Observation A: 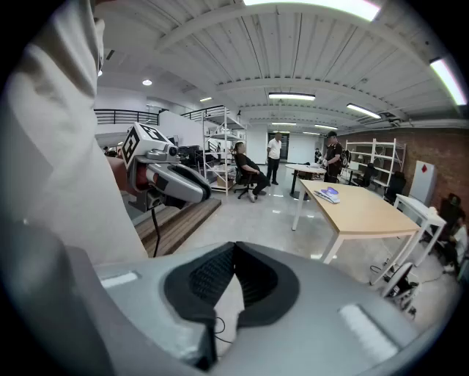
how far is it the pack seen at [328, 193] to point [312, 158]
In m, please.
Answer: Roughly 6.37 m in a straight line.
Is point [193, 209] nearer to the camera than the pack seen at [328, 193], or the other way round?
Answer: That would be the pack seen at [328, 193].
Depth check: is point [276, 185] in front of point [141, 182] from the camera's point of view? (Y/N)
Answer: N
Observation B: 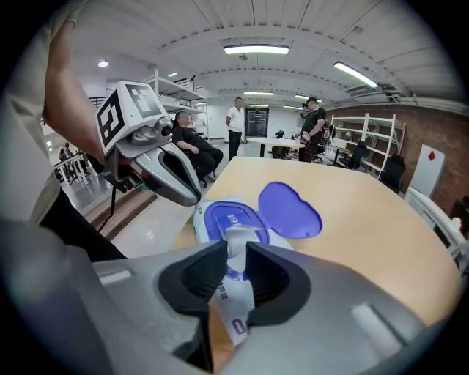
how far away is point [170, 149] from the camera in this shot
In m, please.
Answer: 0.17 m or so.
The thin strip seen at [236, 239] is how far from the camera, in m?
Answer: I'd estimate 0.13 m.
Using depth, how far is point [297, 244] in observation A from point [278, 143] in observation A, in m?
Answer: ~3.00 m
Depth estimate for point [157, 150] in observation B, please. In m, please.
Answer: About 0.14 m from the camera.
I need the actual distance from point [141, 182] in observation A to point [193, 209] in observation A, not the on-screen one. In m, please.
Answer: The distance is about 1.94 m.
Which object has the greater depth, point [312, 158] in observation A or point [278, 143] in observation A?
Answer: That would be point [312, 158] in observation A.
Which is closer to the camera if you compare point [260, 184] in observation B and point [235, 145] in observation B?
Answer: It's point [260, 184] in observation B.
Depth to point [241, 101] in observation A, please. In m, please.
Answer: It's 3.65 m away.
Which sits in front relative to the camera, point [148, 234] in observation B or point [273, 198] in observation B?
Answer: point [273, 198] in observation B
